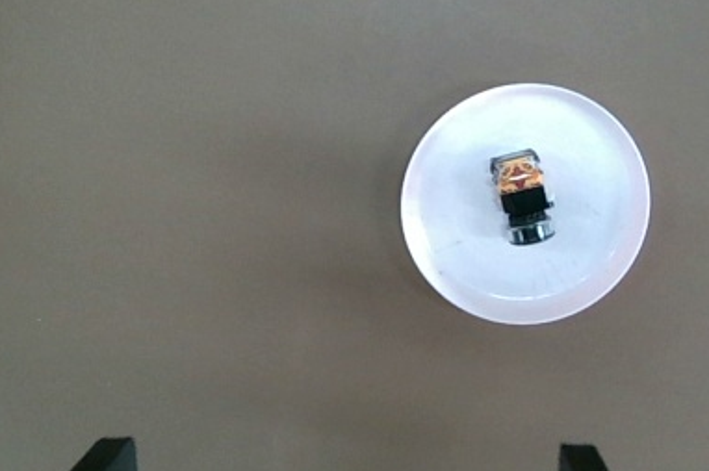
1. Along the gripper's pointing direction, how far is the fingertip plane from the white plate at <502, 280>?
Something like 395 mm.
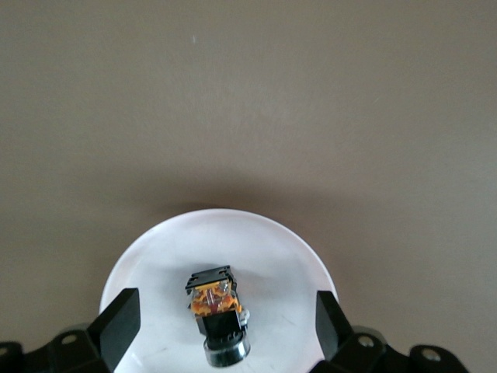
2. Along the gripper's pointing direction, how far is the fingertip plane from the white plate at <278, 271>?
Something like 75 mm.
